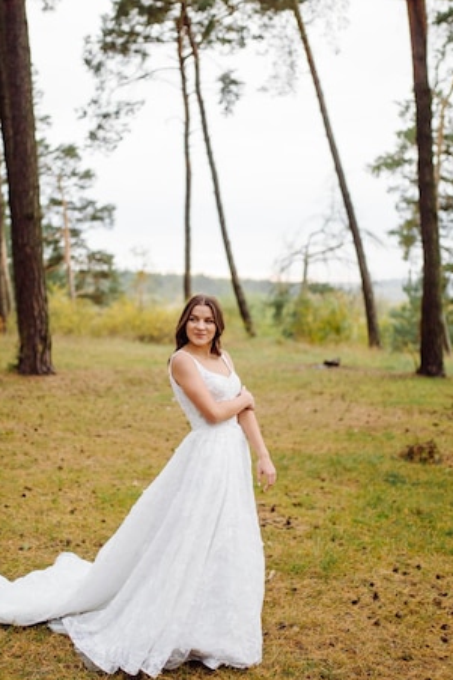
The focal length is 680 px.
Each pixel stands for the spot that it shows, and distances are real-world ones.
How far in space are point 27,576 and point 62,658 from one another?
0.87 m

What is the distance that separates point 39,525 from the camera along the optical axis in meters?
5.41

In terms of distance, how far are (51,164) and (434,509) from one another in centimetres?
3181

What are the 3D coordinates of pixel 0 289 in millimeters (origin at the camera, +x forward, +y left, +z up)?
(19044, 6437, 1436)

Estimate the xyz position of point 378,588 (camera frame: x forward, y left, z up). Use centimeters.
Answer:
(457, -101, -167)

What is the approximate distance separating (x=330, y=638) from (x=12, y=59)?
9.96m

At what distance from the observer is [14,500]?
19.4ft

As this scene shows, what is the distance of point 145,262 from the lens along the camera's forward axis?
1046 inches

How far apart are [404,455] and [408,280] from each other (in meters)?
19.1

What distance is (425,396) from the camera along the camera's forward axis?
11010 mm

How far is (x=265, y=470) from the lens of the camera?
3.83 metres

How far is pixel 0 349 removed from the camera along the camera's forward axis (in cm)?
1477

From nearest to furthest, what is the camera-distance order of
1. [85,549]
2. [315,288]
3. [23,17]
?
[85,549] < [23,17] < [315,288]

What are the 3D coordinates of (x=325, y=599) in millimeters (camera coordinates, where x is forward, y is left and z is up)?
(4395, -640, -1678)

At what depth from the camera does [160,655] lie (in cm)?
342

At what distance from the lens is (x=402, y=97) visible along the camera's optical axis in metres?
21.9

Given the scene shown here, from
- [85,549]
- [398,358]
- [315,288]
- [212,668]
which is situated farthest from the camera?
[315,288]

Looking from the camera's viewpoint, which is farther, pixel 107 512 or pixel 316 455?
pixel 316 455

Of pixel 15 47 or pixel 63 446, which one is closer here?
pixel 63 446

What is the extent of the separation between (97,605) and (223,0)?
17.9 meters

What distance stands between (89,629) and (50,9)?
42.6 feet

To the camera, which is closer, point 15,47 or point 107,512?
point 107,512

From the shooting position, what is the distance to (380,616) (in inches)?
165
